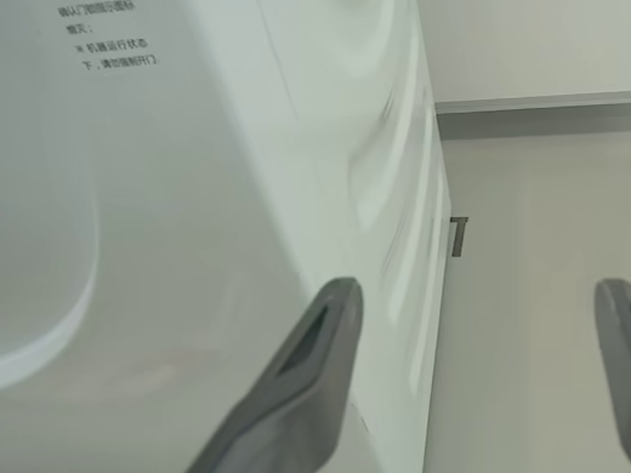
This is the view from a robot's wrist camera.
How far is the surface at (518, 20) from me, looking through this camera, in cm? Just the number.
79.0

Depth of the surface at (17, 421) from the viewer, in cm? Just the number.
43.9

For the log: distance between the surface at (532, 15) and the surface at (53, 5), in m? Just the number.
0.696

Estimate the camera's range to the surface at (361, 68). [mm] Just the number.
438

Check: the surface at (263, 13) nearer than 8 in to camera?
No.

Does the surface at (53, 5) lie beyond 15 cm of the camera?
Yes.

